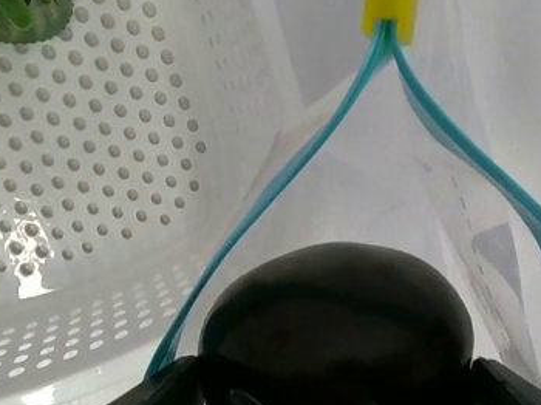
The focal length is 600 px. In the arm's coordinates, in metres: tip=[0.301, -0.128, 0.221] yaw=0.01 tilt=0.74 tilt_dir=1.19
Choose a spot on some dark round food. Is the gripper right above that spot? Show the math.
Dark round food: pixel (333, 351)
Spot straight below the gripper: (342, 372)
Error right in the picture ≈ -0.010 m
Error up in the picture ≈ 0.012 m
Picture right, in the arm's axes = (cos(yaw), sin(yaw)) = (cos(0.01), sin(0.01)) = (1.000, 0.010)
Picture up, in the arm's axes = (-sin(yaw), cos(yaw)) = (-0.010, 1.000)
Move = error right × picture right + error up × picture up = -0.010 × (1.000, 0.010) + 0.012 × (-0.010, 1.000) = (-0.010, 0.012) m
Target = tip + move = (0.301, -0.128) + (-0.010, 0.012) = (0.291, -0.116) m
Length of the move = √((-0.010)² + 0.012²) = 0.016 m
Lined up (within 0.02 m)? 0.016 < 0.02, so yes
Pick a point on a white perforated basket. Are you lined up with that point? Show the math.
White perforated basket: pixel (54, 228)
Spot straight below the gripper: (342, 372)
Error right in the picture ≈ -0.088 m
Error up in the picture ≈ 0.021 m
Picture right, in the arm's axes = (cos(yaw), sin(yaw)) = (cos(0.01), sin(0.01)) = (1.000, 0.010)
Picture up, in the arm's axes = (-sin(yaw), cos(yaw)) = (-0.010, 1.000)
Move = error right × picture right + error up × picture up = -0.088 × (1.000, 0.010) + 0.021 × (-0.010, 1.000) = (-0.088, 0.020) m
Target = tip + move = (0.301, -0.128) + (-0.088, 0.020) = (0.213, -0.108) m
Length of the move = √((-0.088)² + 0.020²) = 0.090 m
Lined up (within 0.02 m)? 0.090 ≥ 0.02, so no
